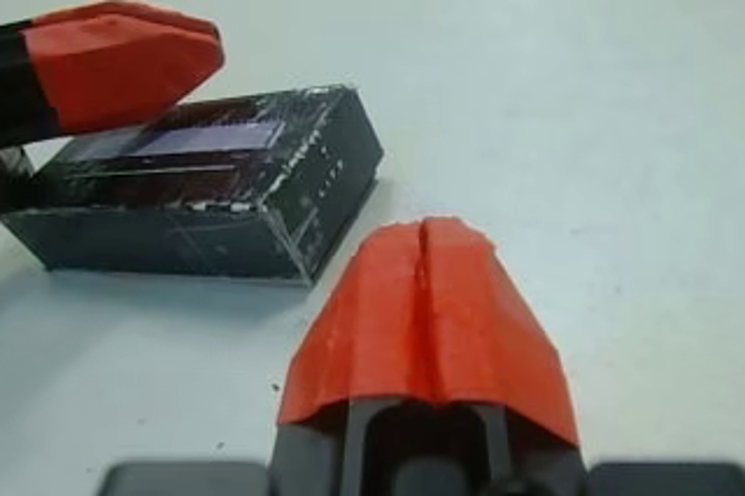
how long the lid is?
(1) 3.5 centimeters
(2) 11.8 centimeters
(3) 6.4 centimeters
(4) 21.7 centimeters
(2)
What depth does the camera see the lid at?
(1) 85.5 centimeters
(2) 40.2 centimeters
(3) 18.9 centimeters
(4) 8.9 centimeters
(3)
